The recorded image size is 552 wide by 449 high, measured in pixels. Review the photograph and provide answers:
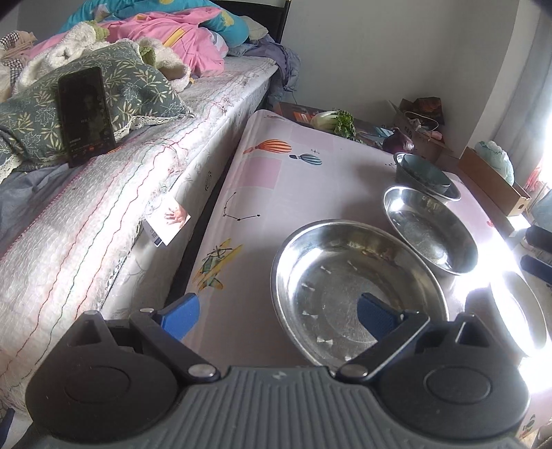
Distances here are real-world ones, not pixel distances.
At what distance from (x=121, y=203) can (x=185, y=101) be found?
0.36 meters

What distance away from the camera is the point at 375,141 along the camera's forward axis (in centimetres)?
82.2

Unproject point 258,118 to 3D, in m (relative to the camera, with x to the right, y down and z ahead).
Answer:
(-0.054, -0.314, 0.637)

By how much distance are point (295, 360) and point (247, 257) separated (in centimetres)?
12.2

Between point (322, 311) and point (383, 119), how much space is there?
6.676ft

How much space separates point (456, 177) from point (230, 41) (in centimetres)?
113.2

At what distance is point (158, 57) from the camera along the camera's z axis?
1.506 feet

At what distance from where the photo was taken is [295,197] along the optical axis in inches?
14.79

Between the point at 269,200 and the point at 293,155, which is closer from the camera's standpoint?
the point at 269,200

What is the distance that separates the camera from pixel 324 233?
29.0 centimetres

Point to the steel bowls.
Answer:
(356, 293)

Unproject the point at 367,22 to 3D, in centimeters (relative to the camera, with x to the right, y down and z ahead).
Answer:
(64.1, -154.3, 129.5)

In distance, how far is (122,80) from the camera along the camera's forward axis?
302mm

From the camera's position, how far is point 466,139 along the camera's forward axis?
4.244ft

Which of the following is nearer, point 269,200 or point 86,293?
point 86,293

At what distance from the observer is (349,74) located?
161.1 centimetres

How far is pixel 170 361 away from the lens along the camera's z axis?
0.06m

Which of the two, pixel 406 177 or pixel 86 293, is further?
pixel 406 177
